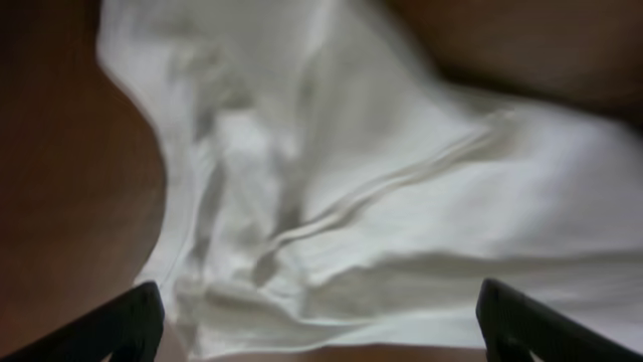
How far ahead of the fingertips, along the approach axis, is the white cloth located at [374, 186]?
A. 227 millimetres
B. 101 millimetres
C. 151 millimetres
B
How far does the white cloth sit to either side of the jaws?
A. 31 millimetres left
B. 31 millimetres right
B
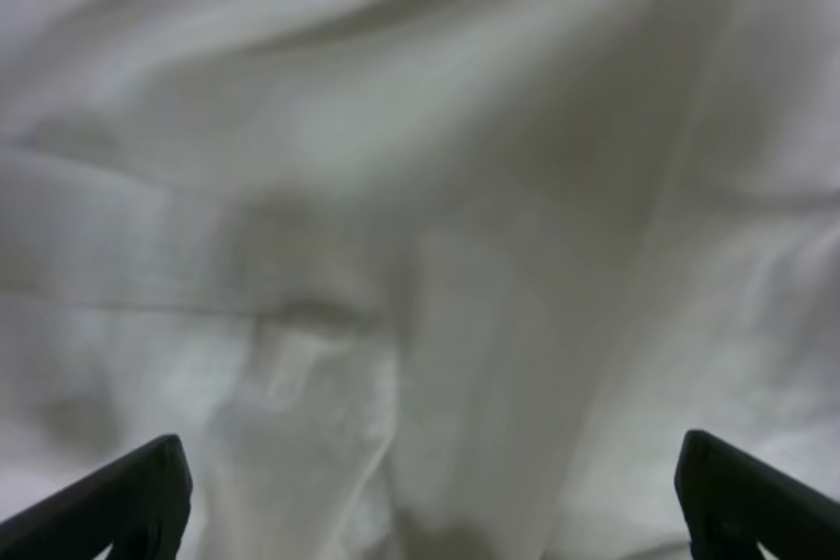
How far ahead of the fingertips, along the approach axis, is the white cloth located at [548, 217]?
A. 53 millimetres
B. 84 millimetres
C. 134 millimetres
D. 213 millimetres
B
How far does the white cloth sit to either side of the jaws?
A. 36 millimetres right
B. 36 millimetres left
A
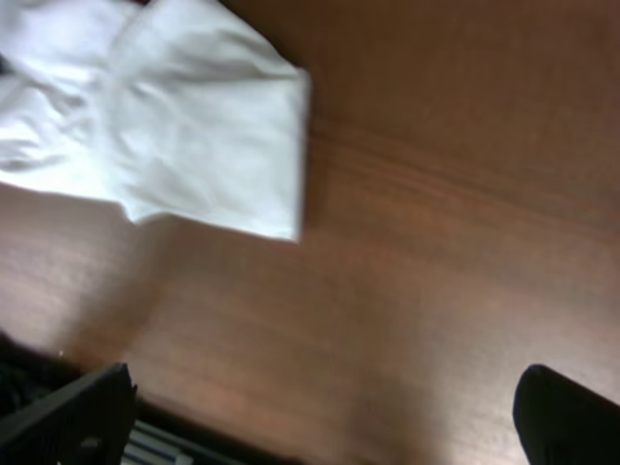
How far ahead of the fingertips, along the approach axis, is the white cloth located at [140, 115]?
A. 341 millimetres
B. 161 millimetres
C. 234 millimetres
A
How far does the white cloth sit to either side of the jaws?
A. 181 millimetres right
B. 181 millimetres left
B
